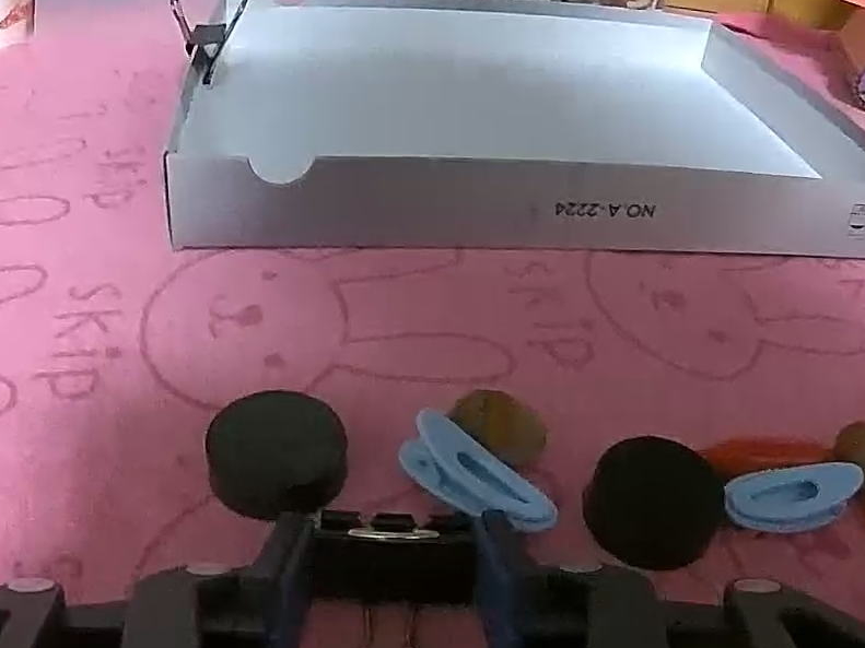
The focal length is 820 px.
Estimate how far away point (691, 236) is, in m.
0.288
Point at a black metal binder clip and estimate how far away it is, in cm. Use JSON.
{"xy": [205, 44], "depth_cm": 34.7}
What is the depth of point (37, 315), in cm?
24.0
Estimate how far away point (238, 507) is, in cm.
18.3
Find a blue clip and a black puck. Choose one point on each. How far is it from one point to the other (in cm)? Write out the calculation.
Blue clip: pixel (447, 463), depth ≈ 18.3 cm
Black puck: pixel (278, 448), depth ≈ 18.9 cm
Gap across the image ≈ 3.9 cm
Depth gap = 18.9 − 18.3 = 0.6 cm
Distance = √(gap across the image² + depth gap²) = √(3.9² + 0.6²) = 3.9 cm
